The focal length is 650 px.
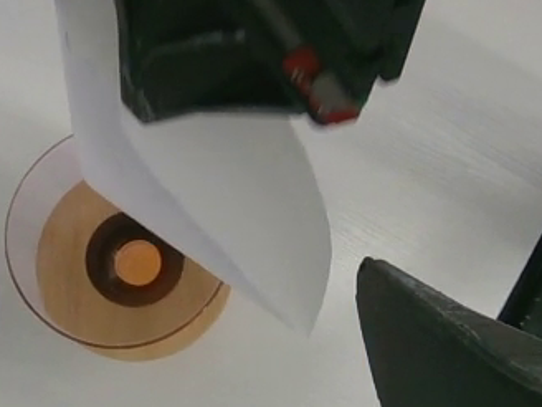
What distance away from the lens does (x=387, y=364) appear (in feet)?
0.434

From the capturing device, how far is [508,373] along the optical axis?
8.8cm

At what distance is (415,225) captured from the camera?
1.798 ft

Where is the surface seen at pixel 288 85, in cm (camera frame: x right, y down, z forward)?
(0.3, -2.5, 13.9)

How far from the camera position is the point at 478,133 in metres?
0.577

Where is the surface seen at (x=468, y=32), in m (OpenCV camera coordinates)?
(0.176, -0.154, 0.607)

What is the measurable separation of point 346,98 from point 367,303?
44mm

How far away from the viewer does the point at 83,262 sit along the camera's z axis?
1.256 ft

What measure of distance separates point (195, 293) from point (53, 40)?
31.9 cm

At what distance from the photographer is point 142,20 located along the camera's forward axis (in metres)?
0.173

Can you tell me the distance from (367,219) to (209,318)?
204 mm

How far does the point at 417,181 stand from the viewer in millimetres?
560

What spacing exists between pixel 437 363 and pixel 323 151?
45.9 centimetres

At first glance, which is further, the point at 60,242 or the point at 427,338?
the point at 60,242

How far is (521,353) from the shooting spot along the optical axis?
9.6cm

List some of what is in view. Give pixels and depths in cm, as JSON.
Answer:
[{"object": "small translucent orange plastic dripper", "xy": [70, 285], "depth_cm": 37.8}, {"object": "thin white paper coffee filter", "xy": [202, 201], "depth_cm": 22.1}]

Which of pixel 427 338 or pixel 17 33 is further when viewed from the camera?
pixel 17 33

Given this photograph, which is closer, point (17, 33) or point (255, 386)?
point (255, 386)
